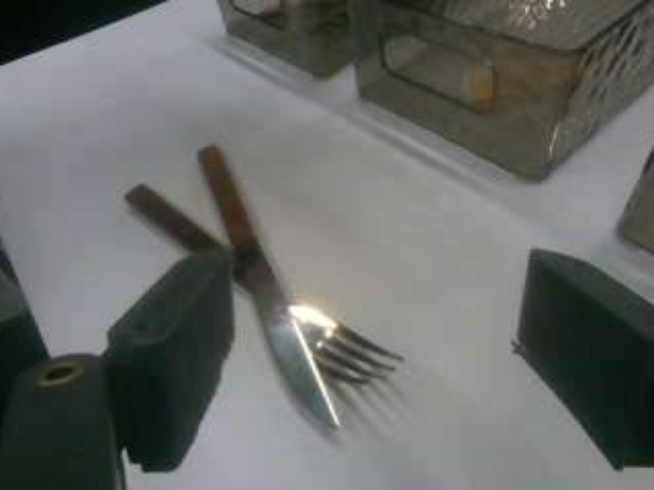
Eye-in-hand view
line length the spot at (203,429) to the crossed knife at (262,286) (inches) ... 2.8
3D dist the spot at (305,229) to the spot at (137,233) (inches) ... 4.0
distance from the spot at (301,315) to the spot at (274,76) (inches) ... 9.0
the crossed knife at (262,286) z distance from camera (inches) ... 8.7
more remote of the spot at (274,76) and the spot at (203,429) ... spot at (274,76)
est. distance the spot at (599,335) to the spot at (86,82) (inches) ... 17.6
depth of the spot at (86,82) (inches) ... 15.7
